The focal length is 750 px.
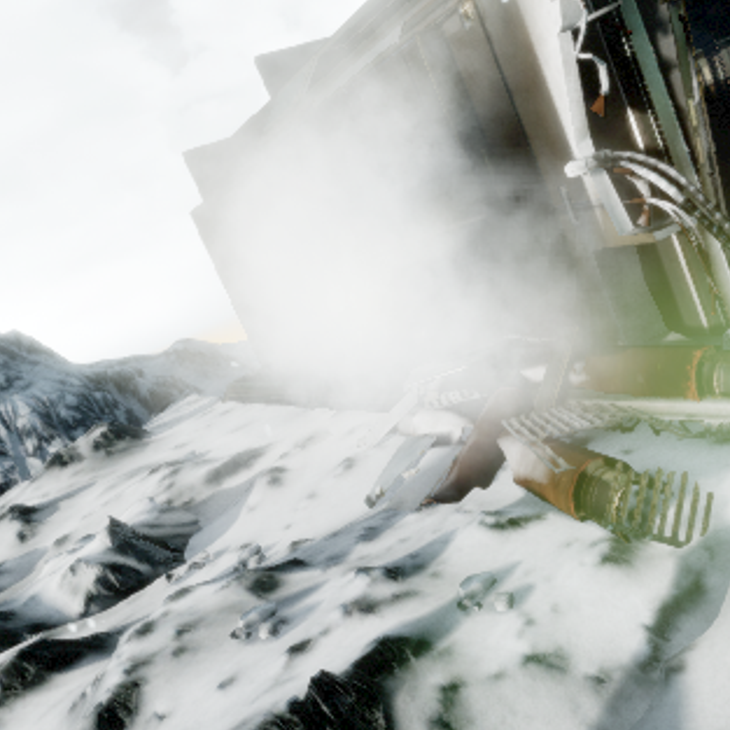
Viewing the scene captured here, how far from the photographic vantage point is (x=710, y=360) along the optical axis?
12.3ft

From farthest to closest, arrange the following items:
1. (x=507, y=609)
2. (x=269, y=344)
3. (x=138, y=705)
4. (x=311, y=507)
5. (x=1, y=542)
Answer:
(x=269, y=344), (x=1, y=542), (x=311, y=507), (x=138, y=705), (x=507, y=609)

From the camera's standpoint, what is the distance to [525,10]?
4022 mm

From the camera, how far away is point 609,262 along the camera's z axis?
4634 millimetres

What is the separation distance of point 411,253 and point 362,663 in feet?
15.0

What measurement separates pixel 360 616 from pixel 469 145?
379 centimetres

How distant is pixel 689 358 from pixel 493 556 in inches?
59.3

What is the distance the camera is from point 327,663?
308 centimetres

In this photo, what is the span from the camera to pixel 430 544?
154 inches

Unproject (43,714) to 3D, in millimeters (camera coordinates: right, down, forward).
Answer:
(-1630, 1794, 4222)

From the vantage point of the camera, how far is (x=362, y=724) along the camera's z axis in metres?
2.82

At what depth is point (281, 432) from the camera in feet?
27.6

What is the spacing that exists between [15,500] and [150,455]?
2.17 meters

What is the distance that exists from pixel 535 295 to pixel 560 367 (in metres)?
1.25

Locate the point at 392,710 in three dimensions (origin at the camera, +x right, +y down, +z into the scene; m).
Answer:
(0.12, 1.29, 2.91)

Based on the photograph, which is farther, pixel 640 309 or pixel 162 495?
pixel 162 495

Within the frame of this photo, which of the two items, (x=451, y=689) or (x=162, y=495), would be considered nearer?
(x=451, y=689)

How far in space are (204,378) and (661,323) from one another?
44.1ft

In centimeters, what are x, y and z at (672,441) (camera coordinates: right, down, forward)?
(169, 41, 394)

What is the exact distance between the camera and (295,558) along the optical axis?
13.8 feet

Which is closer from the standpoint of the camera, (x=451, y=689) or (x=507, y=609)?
(x=451, y=689)

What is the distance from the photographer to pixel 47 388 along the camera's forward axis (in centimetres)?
1406

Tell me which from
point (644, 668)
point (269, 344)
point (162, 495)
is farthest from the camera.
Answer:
point (269, 344)
